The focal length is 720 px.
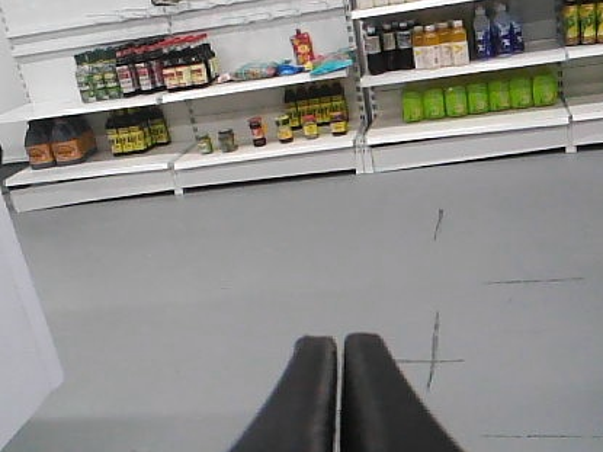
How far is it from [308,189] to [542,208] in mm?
1057

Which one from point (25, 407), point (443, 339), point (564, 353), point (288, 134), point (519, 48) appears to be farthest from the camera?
point (288, 134)

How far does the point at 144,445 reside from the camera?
5.517 feet

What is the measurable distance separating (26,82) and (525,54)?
2.537 meters

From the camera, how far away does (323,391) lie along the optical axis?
96mm

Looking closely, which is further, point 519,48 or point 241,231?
point 519,48

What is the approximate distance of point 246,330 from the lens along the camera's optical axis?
2.090m

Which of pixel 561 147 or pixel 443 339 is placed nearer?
pixel 443 339

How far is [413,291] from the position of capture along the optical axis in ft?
6.975

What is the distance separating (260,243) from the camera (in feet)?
8.815

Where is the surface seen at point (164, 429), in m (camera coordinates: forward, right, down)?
(1.720, -0.318, 0.478)

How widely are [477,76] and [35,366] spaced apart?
7.963 feet

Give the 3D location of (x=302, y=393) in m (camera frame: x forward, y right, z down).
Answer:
(0.095, 0.000, 0.022)

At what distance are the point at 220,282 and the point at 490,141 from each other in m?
1.386

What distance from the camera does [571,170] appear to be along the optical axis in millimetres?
2799

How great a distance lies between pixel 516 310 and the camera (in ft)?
6.313

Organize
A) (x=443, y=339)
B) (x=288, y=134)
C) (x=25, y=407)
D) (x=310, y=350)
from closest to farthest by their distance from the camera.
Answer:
1. (x=310, y=350)
2. (x=25, y=407)
3. (x=443, y=339)
4. (x=288, y=134)

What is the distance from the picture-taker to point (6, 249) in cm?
127.9

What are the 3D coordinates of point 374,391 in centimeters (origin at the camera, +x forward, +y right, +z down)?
(9.6, 1.0, 2.2)

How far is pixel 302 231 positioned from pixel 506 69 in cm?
123.5

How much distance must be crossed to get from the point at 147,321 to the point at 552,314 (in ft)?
3.936

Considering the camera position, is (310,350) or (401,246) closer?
(310,350)

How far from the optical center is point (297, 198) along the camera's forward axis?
10.152 feet
